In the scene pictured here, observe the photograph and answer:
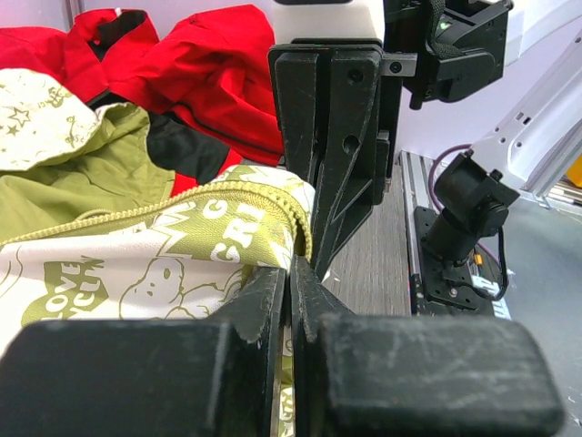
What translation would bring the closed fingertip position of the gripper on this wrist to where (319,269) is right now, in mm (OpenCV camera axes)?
(17, 9, 37)

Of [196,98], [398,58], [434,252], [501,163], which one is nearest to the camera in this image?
[398,58]

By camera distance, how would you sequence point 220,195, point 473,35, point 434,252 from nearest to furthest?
1. point 220,195
2. point 473,35
3. point 434,252

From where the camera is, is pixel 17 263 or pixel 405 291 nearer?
pixel 17 263

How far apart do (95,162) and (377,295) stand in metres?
0.415

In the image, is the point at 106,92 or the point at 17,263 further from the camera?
the point at 106,92

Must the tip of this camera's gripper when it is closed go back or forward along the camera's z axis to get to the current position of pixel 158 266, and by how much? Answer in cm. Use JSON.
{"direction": "back", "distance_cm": 2.2}

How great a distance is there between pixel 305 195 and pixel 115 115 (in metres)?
0.460

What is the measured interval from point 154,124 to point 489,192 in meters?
0.501

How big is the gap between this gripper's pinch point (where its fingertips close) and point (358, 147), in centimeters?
7.2

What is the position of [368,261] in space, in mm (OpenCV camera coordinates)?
(104, 57, 482)

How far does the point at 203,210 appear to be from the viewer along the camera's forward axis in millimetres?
125

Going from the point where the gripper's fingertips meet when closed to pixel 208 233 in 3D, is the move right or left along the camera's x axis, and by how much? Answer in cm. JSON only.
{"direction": "left", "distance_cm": 2.5}

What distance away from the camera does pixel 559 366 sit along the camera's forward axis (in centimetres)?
41.1

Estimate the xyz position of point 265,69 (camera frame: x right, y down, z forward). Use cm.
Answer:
(-4.9, -27.9, 66.0)

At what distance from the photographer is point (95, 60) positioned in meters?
0.534

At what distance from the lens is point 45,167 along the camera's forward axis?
433mm

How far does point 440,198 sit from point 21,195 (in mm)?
479

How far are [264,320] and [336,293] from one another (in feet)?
1.183

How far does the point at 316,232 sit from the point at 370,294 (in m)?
0.281

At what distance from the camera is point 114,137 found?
1.683 feet

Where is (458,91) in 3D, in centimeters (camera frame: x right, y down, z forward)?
(12.5, -9.6, 26.5)

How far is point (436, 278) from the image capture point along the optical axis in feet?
1.549

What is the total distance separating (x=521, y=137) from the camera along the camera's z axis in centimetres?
39.0

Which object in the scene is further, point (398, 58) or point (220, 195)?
point (398, 58)

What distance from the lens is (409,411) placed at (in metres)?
0.029

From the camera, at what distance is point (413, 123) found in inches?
28.99
